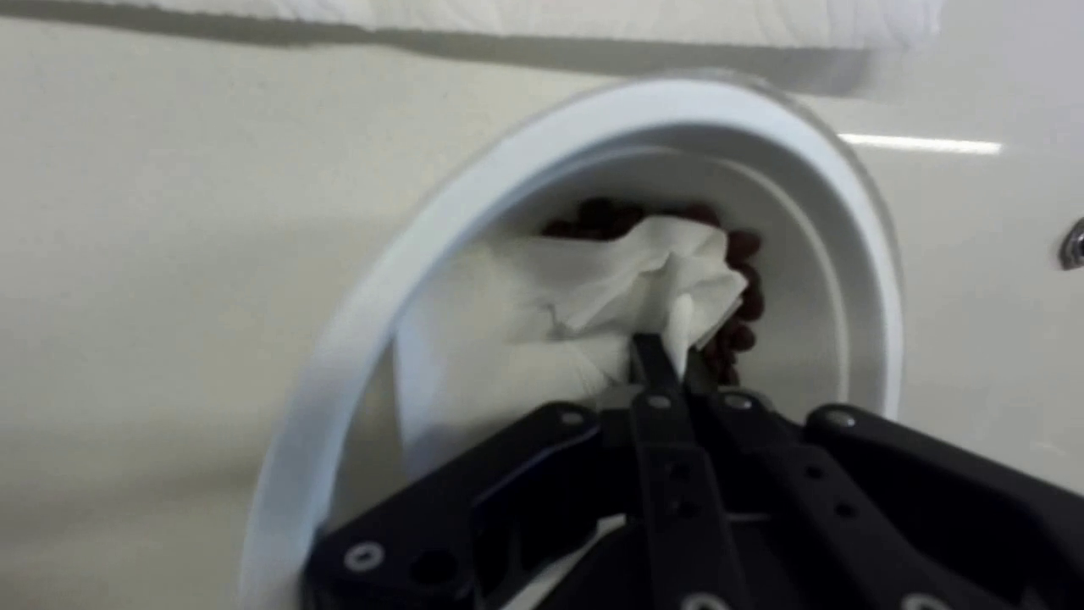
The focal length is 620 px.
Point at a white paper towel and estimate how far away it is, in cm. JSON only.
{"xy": [525, 318], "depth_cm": 16.0}
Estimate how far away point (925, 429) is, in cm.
24.2
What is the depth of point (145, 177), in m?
0.13
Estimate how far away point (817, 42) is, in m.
0.15
